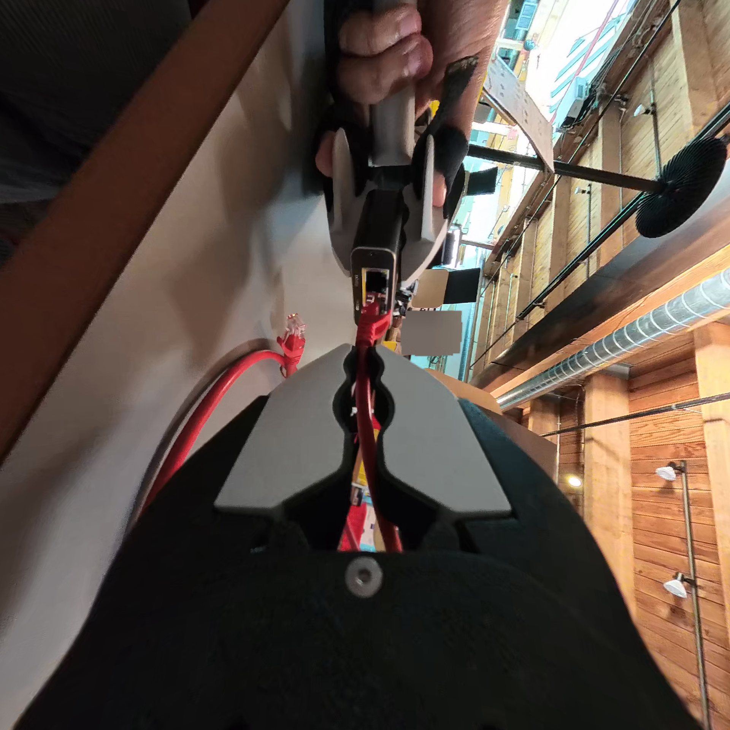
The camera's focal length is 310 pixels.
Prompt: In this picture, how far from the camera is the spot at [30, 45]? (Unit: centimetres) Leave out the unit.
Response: 15.7

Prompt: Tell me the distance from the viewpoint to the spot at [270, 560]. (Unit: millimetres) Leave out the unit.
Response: 52

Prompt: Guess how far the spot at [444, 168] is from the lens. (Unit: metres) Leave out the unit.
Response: 0.172

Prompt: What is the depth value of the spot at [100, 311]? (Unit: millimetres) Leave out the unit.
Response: 78

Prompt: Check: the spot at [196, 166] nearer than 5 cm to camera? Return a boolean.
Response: false

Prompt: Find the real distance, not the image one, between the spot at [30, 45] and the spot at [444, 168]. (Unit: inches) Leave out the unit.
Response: 8.8

